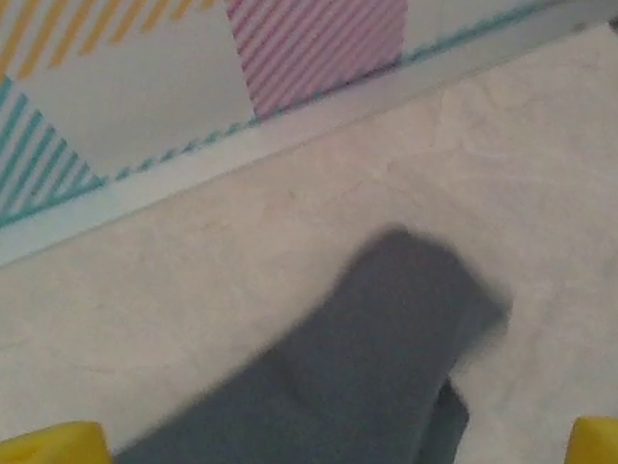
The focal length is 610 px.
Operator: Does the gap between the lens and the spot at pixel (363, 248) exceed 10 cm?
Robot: yes
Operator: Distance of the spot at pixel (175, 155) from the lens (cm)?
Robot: roughly 32.7 cm
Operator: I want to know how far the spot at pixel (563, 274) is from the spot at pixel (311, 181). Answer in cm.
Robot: roughly 12.8 cm
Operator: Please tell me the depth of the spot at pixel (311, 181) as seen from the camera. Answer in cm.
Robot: roughly 30.2 cm
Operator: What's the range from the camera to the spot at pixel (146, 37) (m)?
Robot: roughly 0.244 m
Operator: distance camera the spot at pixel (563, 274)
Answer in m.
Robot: roughly 0.281 m
